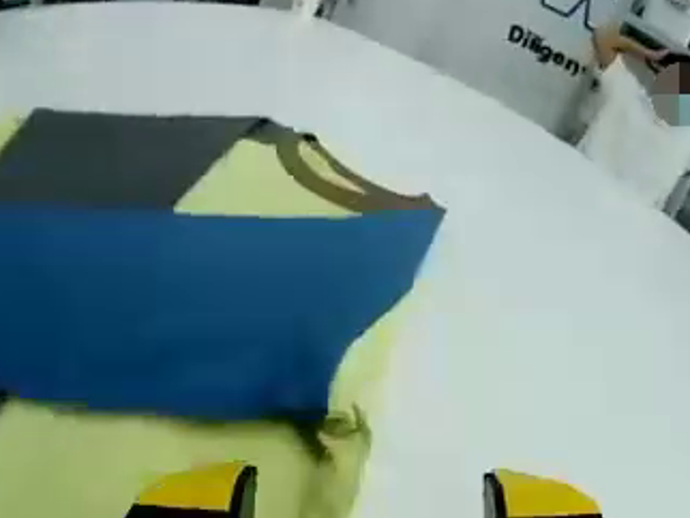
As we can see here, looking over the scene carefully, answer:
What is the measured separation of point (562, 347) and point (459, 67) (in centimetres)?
260.0

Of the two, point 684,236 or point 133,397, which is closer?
point 133,397

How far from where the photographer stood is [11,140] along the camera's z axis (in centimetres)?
24.5

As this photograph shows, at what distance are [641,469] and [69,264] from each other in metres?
0.337

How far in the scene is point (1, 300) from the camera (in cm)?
15.8

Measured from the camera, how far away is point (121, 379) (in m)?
0.156

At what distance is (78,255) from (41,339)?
54 millimetres

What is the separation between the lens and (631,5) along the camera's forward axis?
183.1cm

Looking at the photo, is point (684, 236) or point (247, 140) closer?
point (247, 140)

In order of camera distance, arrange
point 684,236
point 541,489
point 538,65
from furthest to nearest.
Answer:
1. point 538,65
2. point 684,236
3. point 541,489

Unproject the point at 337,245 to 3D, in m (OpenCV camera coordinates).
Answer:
(-0.004, -0.008, 0.270)

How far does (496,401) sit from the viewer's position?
0.222m

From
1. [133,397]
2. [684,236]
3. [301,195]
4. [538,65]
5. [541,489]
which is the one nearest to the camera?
[541,489]

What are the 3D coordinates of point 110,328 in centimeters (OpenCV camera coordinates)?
(-9.8, 2.9, 17.1)

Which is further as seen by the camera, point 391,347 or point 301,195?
point 301,195

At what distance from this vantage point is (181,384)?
0.535 feet

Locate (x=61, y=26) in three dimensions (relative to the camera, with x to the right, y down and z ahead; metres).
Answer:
(-0.408, -0.334, 0.494)

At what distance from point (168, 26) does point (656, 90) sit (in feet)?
5.011

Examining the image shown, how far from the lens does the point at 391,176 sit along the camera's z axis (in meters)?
0.397

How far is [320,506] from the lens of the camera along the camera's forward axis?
0.143m

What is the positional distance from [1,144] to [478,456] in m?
0.351

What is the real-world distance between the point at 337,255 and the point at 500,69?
2582 millimetres

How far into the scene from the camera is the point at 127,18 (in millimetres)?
598
